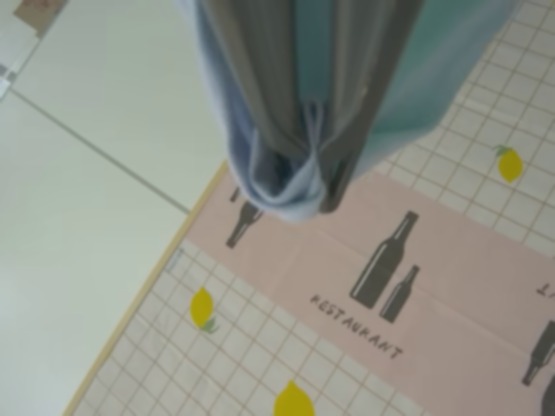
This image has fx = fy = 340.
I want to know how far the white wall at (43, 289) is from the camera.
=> Approximately 862 mm.
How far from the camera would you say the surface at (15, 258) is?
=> Approximately 921 mm.
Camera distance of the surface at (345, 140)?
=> Approximately 74 mm.
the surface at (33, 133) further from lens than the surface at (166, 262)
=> Yes.
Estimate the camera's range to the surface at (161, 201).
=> Approximately 891 mm.
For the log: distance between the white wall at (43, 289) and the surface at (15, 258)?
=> Approximately 136 mm.
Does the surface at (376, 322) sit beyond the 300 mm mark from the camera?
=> Yes.
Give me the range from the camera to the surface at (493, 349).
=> Approximately 467 mm.
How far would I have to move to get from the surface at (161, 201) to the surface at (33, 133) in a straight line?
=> Approximately 438 mm.
